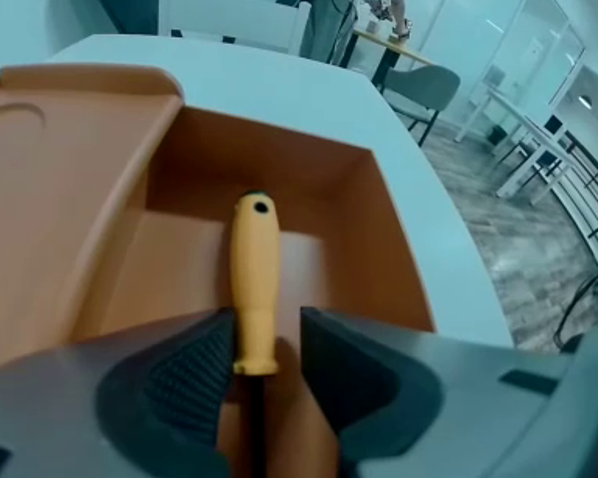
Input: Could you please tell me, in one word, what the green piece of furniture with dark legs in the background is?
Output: Chair
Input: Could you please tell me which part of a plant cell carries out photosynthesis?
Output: The chloroplast
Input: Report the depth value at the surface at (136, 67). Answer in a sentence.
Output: The camera's distance to the surface at (136, 67) comes out to 0.081 m.
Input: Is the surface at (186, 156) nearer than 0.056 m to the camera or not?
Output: No
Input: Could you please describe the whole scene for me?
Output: A gripper with dark, ridged fingertips is reaching towards a yellow-handled tool in an open orange-brown box on a white table. Behind it is a bright room with chairs, other tables, a greyish wood-look floor and glass partitions.
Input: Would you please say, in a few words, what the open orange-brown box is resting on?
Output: A white table
